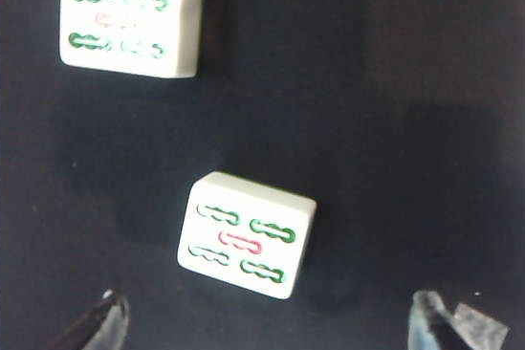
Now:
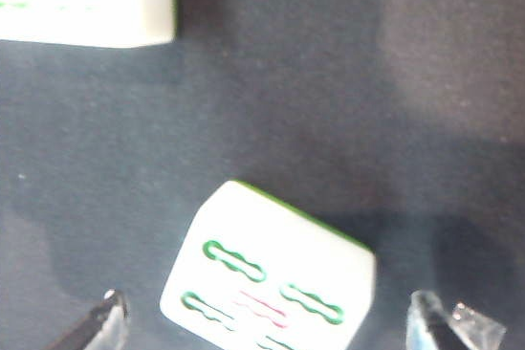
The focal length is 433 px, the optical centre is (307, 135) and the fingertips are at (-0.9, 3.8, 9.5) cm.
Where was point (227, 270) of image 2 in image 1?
[215, 222]
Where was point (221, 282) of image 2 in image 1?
[212, 231]
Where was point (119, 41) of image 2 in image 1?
[158, 74]
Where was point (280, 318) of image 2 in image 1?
[254, 247]
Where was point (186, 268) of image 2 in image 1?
[190, 228]
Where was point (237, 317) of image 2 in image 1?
[227, 253]
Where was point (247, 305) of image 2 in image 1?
[231, 243]
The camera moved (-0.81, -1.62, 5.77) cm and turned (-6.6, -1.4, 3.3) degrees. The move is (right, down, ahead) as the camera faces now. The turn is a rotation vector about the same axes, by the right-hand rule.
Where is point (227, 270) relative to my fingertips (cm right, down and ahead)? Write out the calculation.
Same point in image 1: (215, 222)
Lens distortion: small
Without the rotation = (215, 222) rotated by (6.6, 1.4, -3.3) degrees = (231, 176)
Parallax in y = 176 − 270 = -94 px
Pixels from centre = 176 − 135 = 41 px
Depth = (focal length × move down − pixels from centre × move ahead) ÷ parallax = (433 × (-1.62) − 41 × 5.77) ÷ (-94) = (-701.46 − 236.57) ÷ (-94) = -938.03 ÷ (-94) = 10.0 cm
Right of the camera = (x − centre x) × depth ÷ focal length = (227 − 307) × 10.0 ÷ 433 = -1.8 cm
Down from the camera = (y − centre y) × depth ÷ focal length = (270 − 135) × 10.0 ÷ 433 = 3.1 cm
From the fingertips = (right, down, depth) − fingertips = (-1.8, 3.1, 10.0) − (-0.9, 3.8, 9.5) = (-0.9, -0.7, 0.5) cm
Between the fingers? maybe
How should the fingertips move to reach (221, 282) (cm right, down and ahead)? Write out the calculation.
Same point in image 1: (212, 231)
Lens distortion: small
Without the rotation = (212, 231) rotated by (6.6, 1.4, -3.3) degrees = (229, 184)
Parallax in y = 184 − 282 = -98 px
Pixels from centre = 184 − 135 = 49 px
Depth = (focal length × move down − pixels from centre × move ahead) ÷ parallax = (433 × (-1.62) − 49 × 5.77) ÷ (-98) = (-701.46 − 282.73) ÷ (-98) = -984.19 ÷ (-98) = 10.0 cm
Right of the camera = (x − centre x) × depth ÷ focal length = (221 − 307) × 10.0 ÷ 433 = -2.0 cm
Down from the camera = (y − centre y) × depth ÷ focal length = (282 − 135) × 10.0 ÷ 433 = 3.4 cm
From the fingertips = (right, down, depth) − fingertips = (-2.0, 3.4, 10.0) − (-0.9, 3.8, 9.5) = (-1.1, -0.4, 0.5) cm
Between the fingers? maybe
